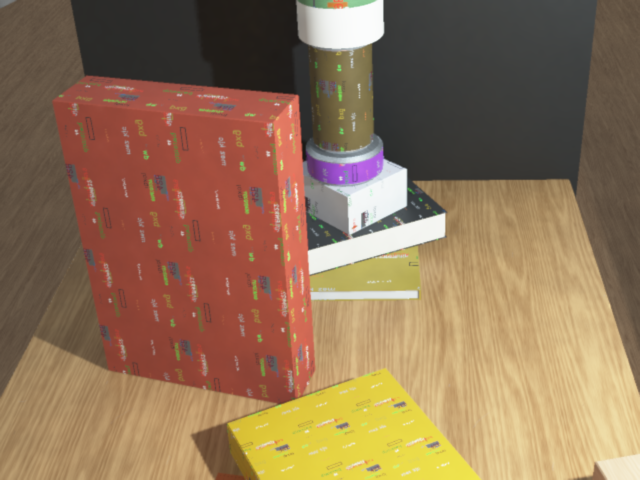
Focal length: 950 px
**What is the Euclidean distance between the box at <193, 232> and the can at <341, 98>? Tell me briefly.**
Estimated: 26.0 centimeters.

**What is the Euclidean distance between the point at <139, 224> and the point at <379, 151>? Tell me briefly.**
Estimated: 31.5 centimeters.

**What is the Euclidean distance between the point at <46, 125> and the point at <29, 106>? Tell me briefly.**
Estimated: 18.0 centimeters.

